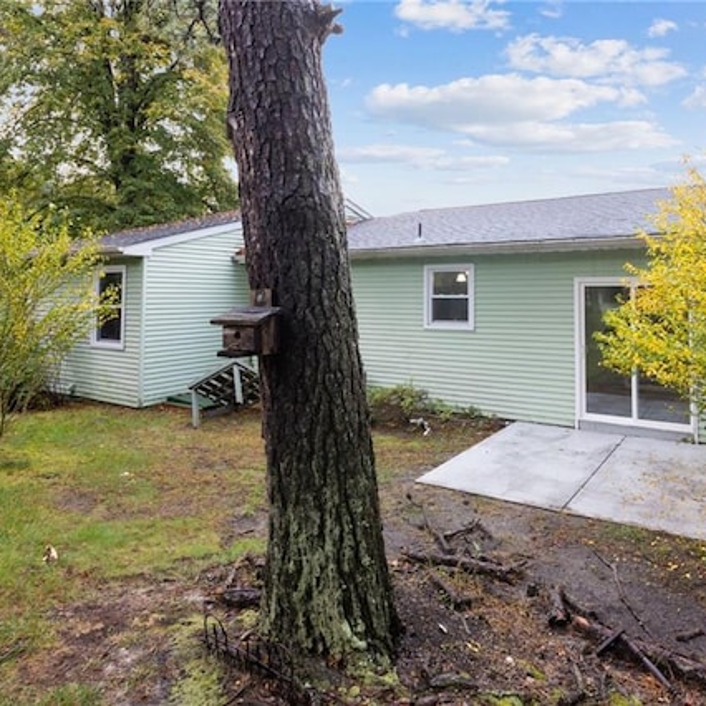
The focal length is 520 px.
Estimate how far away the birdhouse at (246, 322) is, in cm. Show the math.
Opposite edges: (210, 321), (279, 321)
Physical size ≈ 29.0 cm
Apparent size = 279 − 210 = 69 px
Distance from the camera = focal length × physical size / apparent size = 520 × 29.0 / 69 = 218.6 cm
